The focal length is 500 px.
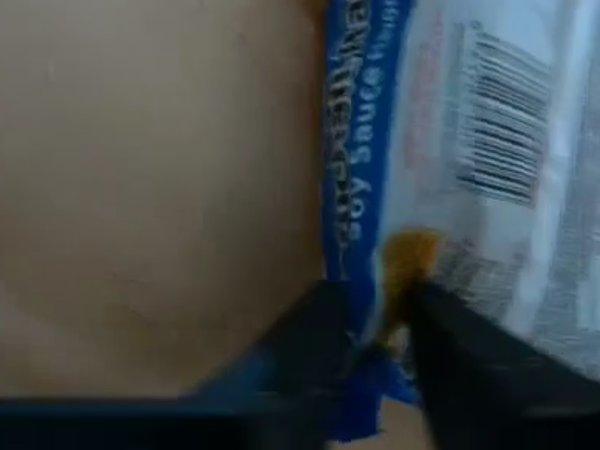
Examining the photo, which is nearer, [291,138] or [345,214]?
[345,214]

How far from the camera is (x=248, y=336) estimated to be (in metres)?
0.103

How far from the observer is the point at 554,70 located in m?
0.095

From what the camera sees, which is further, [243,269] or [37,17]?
[243,269]

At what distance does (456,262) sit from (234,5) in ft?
0.219

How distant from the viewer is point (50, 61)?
0.083 meters

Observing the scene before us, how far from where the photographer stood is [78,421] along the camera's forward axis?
35 millimetres

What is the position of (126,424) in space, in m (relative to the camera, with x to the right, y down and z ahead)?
(-0.012, 0.014, 0.035)

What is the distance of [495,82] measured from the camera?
0.088 meters

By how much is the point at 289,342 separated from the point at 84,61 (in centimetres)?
5.8

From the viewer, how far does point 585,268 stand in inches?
3.98

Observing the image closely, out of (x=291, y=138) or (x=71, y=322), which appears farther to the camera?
(x=291, y=138)

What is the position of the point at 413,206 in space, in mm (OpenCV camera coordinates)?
(20, -3, 85)

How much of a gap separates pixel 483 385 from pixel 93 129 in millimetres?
74

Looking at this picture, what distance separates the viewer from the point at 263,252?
0.346 ft

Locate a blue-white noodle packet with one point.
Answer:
(512, 136)

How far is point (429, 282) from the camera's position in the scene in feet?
0.288

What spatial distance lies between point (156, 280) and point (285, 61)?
5.3 cm
